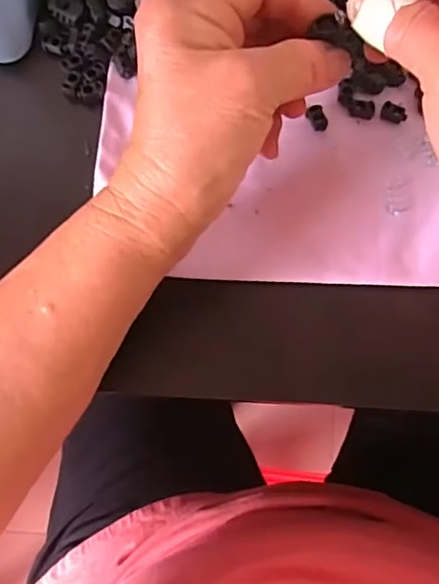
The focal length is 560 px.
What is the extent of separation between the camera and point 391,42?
0.233 metres

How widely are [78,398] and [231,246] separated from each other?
0.116 m

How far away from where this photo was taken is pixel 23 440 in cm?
24.8

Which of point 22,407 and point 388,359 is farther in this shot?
point 388,359

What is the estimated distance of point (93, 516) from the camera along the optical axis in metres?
0.448

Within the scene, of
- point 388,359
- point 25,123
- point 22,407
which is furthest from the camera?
point 25,123

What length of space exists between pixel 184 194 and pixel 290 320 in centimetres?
10.3

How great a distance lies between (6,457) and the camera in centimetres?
24.4

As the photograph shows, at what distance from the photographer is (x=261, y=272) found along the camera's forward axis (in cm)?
30.4

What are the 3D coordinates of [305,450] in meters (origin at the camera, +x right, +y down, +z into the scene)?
(0.158, 0.287, 0.980)

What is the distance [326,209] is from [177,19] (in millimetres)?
134

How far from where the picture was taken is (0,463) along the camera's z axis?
24.2 cm

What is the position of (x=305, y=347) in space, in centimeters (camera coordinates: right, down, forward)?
(4.8, 3.1, 30.0)

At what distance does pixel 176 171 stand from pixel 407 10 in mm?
114

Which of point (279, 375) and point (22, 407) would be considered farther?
point (279, 375)

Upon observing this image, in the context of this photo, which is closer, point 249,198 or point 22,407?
point 22,407

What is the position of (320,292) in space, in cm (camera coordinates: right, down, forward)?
(5.6, 0.1, 30.1)

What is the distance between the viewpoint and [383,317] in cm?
29.6

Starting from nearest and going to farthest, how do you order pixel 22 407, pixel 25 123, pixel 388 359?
pixel 22 407, pixel 388 359, pixel 25 123

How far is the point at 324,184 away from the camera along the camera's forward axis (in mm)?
320

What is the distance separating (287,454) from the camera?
975 millimetres

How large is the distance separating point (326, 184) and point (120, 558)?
307mm

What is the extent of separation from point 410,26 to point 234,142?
0.274 feet
